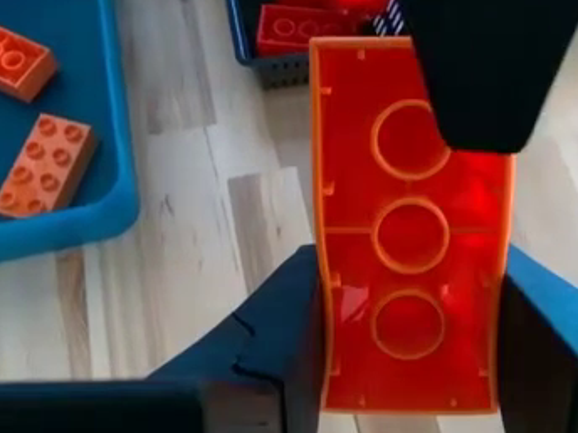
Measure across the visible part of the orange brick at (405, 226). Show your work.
Real span ≈ 3.3 cm
Edge pixels: (315, 226), (511, 226)
Apparent span = 511 − 315 = 196 px
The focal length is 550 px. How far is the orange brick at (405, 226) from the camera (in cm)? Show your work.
Depth = focal length × real span ÷ apparent span = 550 × 3.3 ÷ 196 = 9.3 cm
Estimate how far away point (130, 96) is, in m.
0.356
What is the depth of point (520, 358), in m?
0.079
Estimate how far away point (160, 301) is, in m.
0.306
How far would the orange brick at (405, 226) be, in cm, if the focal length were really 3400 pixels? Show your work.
Depth = focal length × real span ÷ apparent span = 3400 × 3.3 ÷ 196 = 57.2 cm
